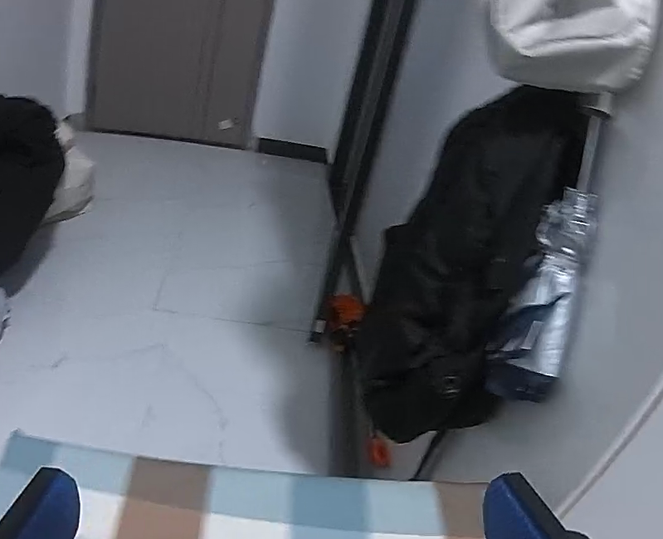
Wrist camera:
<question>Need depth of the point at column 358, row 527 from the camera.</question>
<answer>34.7 cm</answer>
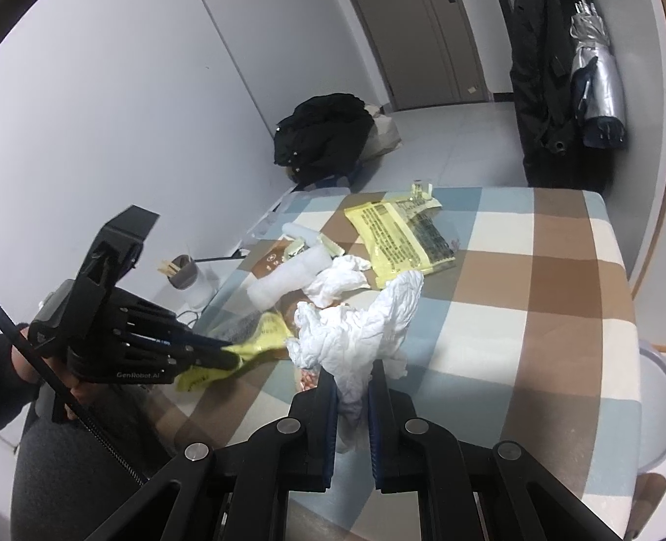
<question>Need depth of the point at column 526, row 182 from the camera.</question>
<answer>94.4 cm</answer>
